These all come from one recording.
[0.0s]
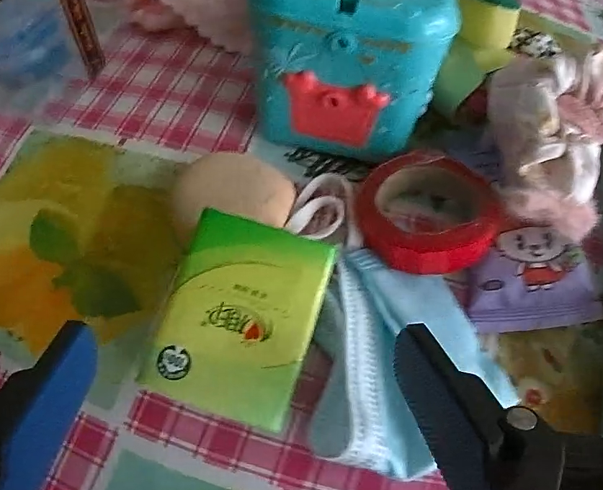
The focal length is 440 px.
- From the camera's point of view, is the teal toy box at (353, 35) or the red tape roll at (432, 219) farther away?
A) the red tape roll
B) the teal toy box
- A
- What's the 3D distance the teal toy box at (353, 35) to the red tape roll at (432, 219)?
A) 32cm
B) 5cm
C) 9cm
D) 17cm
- C
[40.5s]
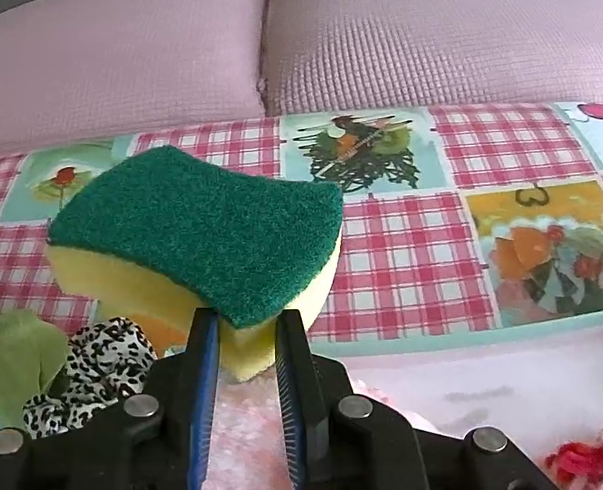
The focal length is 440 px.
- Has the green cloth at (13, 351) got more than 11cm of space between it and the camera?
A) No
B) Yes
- B
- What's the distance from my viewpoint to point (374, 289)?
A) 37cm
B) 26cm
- B
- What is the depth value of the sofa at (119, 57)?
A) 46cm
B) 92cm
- A
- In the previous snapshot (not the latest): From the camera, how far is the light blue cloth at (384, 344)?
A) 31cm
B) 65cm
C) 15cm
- C
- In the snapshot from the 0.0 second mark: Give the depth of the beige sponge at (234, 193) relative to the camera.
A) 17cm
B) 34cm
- A
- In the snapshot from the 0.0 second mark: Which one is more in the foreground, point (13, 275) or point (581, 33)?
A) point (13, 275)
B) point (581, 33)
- A
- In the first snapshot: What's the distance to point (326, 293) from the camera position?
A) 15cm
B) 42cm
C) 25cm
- A
